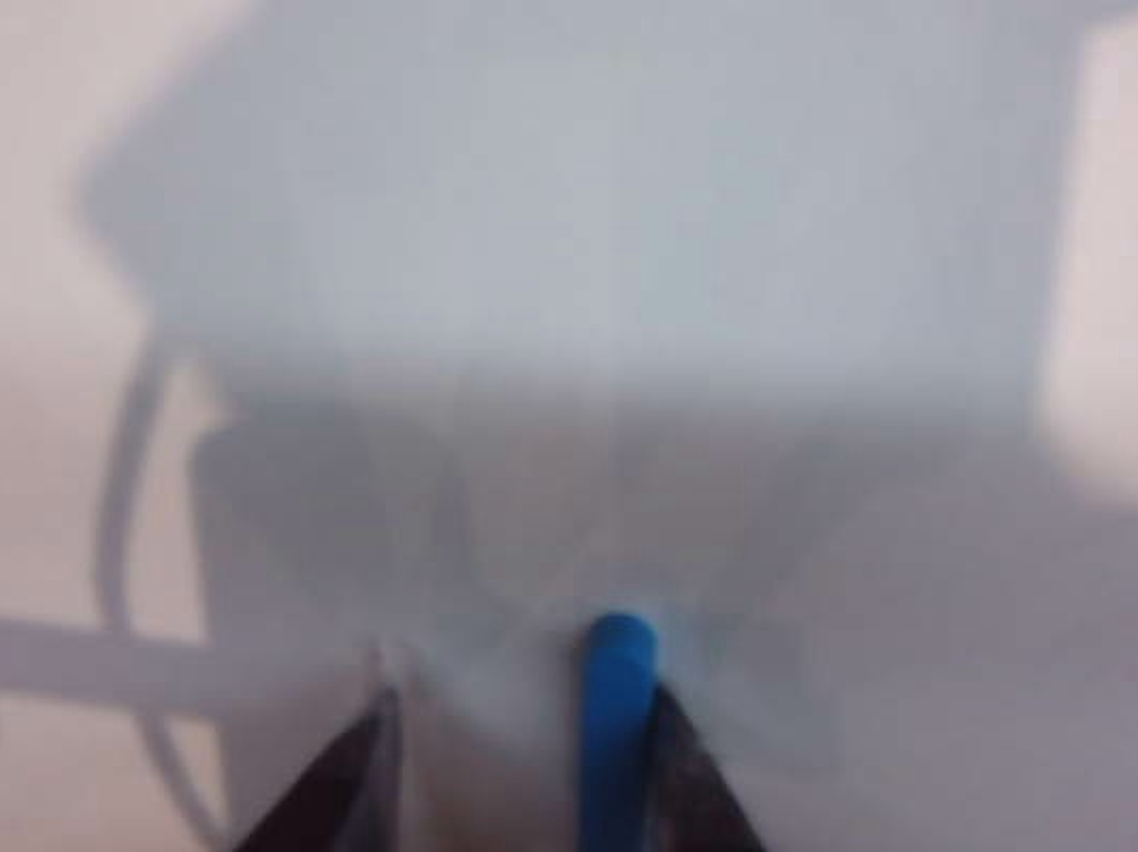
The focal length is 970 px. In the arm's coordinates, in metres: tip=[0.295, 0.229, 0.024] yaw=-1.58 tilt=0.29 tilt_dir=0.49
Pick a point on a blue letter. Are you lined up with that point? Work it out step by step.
Blue letter: at (616, 733)
Where the gripper would land: (529, 714)
Offset right in the image: about 0.010 m
Offset up in the image: about 0.005 m
Image right, in the arm's axes = (cos(yaw), sin(yaw)) = (cos(-1.58), sin(-1.58)) = (-0.009, -1.000)
Image up, in the arm's axes = (-sin(yaw), cos(yaw)) = (1.000, -0.009)
Move = offset right * image right + offset up * image up = 0.010 * (-0.009, -1.000) + 0.005 * (1.000, -0.009) = (0.005, -0.010) m
Goal = tip + move = (0.295, 0.229) + (0.005, -0.010) = (0.300, 0.219) m
Length of the move = sqrt(0.005^2 + (-0.010)^2) = 0.011 m
Lined up (within 0.02 m)? 0.011 < 0.02, so yes
